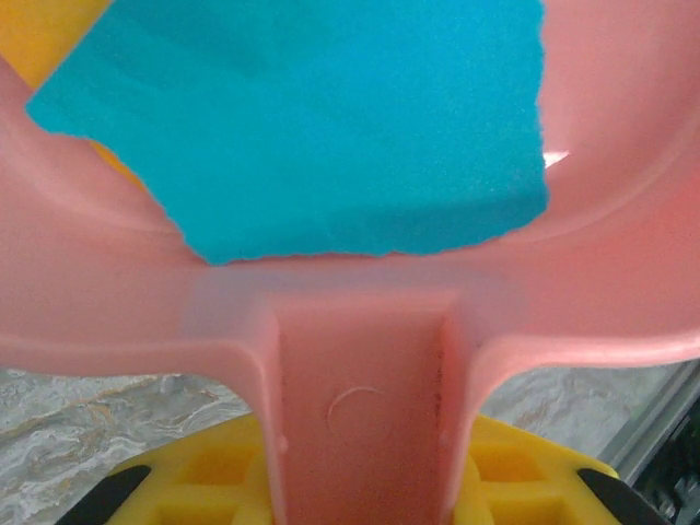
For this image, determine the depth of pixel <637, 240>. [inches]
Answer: about 2.7 in
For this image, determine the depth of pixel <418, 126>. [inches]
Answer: about 2.8 in
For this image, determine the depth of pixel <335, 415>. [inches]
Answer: about 2.4 in
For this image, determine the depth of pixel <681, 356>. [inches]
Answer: about 2.0 in
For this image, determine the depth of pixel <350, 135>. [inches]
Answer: about 2.8 in
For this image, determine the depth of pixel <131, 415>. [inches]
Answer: about 12.3 in
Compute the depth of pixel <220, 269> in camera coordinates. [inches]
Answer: about 2.7 in
